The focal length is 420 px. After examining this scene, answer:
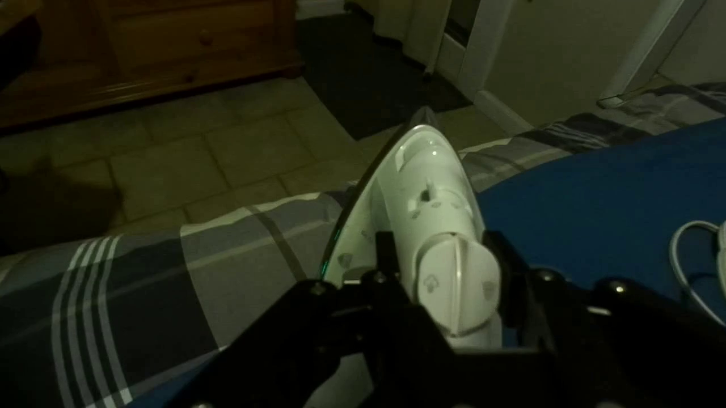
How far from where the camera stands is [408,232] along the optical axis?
0.163 metres

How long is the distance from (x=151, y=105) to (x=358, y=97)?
2.651 ft

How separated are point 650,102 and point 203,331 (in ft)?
2.355

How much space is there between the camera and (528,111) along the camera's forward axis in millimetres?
1633

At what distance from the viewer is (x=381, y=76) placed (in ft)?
6.233

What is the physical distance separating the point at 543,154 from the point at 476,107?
1.394 m

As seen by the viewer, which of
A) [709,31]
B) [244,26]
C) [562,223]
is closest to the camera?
[562,223]

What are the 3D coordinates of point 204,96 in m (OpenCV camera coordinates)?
(-0.631, -0.433, 1.631)

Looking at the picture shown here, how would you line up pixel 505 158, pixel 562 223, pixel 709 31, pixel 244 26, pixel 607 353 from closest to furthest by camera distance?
1. pixel 607 353
2. pixel 562 223
3. pixel 505 158
4. pixel 709 31
5. pixel 244 26

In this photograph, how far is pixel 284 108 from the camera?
163.6cm

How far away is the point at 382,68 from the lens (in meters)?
1.943

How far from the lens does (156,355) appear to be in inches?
11.55

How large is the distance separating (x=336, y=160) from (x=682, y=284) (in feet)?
3.946

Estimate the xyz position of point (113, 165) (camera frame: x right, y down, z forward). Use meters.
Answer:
(-0.815, -0.135, 1.344)

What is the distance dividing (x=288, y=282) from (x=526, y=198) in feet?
0.797

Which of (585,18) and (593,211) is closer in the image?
(593,211)

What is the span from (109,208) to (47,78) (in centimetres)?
51.7

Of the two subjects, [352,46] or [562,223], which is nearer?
[562,223]

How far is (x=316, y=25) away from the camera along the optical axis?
2.123 m

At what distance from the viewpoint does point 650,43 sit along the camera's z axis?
46.49 inches

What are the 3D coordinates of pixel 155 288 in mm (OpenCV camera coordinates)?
(-165, 64, 327)

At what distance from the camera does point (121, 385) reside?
0.279 m

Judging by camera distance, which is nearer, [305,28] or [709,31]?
[709,31]
